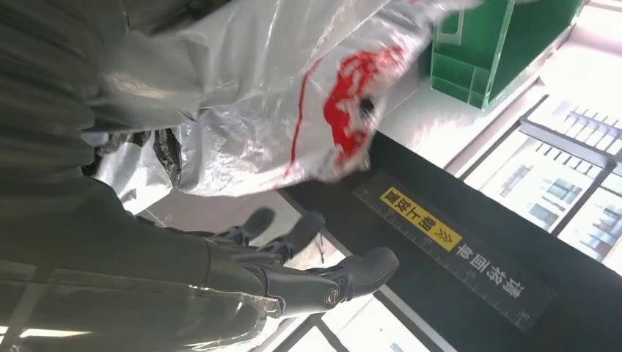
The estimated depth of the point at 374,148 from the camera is 323 millimeters.
